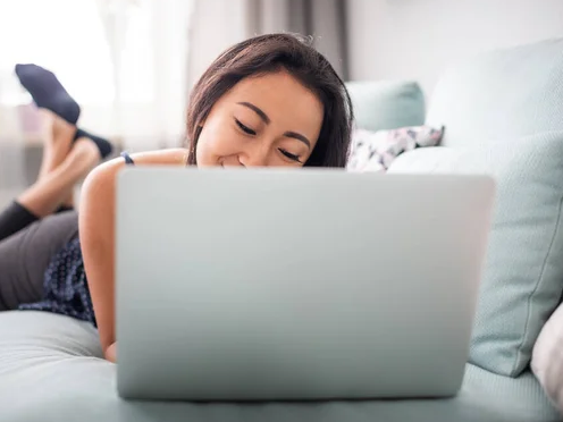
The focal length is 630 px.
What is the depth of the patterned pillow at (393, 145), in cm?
156.8
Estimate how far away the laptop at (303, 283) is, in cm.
60.0
